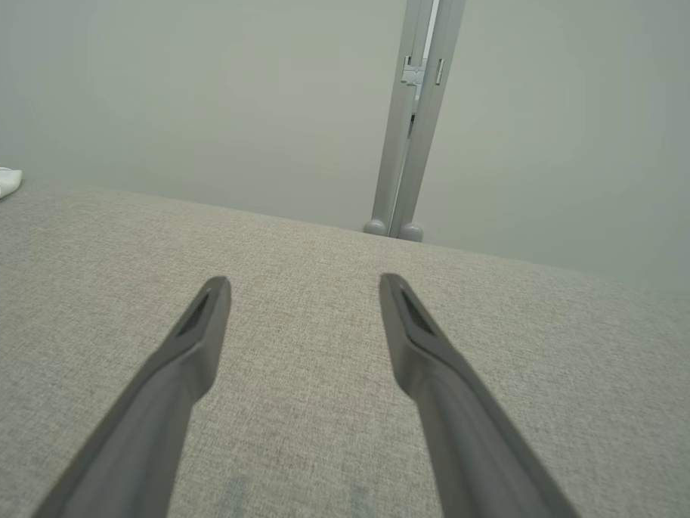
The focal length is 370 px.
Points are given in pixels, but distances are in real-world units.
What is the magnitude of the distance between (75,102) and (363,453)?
83.3 centimetres

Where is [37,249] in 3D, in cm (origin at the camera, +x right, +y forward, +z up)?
(-24.1, 25.8, 0.7)

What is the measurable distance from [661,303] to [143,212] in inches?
18.38

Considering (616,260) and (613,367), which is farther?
(616,260)

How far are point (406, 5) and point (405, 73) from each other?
8.9 centimetres

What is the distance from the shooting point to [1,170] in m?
0.363

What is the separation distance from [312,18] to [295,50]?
51 millimetres

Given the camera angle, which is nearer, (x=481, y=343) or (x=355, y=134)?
(x=481, y=343)

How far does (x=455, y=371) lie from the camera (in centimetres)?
7.8

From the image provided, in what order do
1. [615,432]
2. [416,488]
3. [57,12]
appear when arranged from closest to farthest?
1. [416,488]
2. [615,432]
3. [57,12]

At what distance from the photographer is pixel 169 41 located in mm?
584

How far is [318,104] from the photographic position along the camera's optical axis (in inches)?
24.10

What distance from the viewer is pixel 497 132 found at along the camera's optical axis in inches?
23.99

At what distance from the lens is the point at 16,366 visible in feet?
0.556

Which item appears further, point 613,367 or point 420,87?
point 420,87

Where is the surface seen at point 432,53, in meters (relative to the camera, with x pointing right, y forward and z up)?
(0.128, 0.564, 0.303)

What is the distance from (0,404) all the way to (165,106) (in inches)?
24.73

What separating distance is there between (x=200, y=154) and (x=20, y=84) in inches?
16.23

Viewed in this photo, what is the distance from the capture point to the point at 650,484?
179 millimetres

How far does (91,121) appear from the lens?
0.675 meters

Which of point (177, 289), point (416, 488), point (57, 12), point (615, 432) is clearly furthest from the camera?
point (57, 12)

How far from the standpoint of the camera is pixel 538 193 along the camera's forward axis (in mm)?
649

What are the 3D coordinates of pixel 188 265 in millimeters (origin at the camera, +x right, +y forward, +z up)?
(-118, 267, -5)
